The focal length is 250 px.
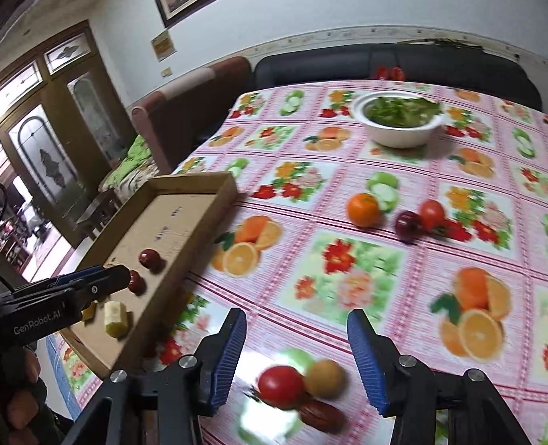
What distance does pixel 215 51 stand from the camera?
5.634ft

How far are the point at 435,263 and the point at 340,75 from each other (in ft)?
4.636

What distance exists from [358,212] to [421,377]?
189 mm

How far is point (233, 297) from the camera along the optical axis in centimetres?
23.0

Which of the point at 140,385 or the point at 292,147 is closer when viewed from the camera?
the point at 140,385

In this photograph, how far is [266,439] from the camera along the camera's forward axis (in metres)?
0.125

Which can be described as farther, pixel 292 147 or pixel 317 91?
pixel 317 91

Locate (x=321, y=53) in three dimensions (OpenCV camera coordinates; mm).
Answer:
(267, -1074, 1266)

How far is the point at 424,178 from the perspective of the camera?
27.0 cm

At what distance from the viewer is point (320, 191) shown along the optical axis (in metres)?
0.308

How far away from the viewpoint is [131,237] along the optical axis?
359mm

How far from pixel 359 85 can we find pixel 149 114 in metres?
1.142

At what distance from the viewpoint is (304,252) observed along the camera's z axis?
0.807 feet

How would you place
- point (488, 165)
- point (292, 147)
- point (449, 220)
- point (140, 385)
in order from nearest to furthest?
point (140, 385) → point (449, 220) → point (488, 165) → point (292, 147)

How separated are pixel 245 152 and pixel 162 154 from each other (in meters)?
1.100

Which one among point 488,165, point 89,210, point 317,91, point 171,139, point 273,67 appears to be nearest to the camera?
point 488,165

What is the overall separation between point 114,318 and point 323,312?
21.9cm

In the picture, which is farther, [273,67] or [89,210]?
[89,210]

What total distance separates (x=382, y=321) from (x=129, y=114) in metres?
3.651

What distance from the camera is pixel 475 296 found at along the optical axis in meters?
0.152

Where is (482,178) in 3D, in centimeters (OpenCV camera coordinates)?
(27.5, -7.0, 24.0)

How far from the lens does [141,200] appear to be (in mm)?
408

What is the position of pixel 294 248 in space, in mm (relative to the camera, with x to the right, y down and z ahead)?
(21, 27, 253)
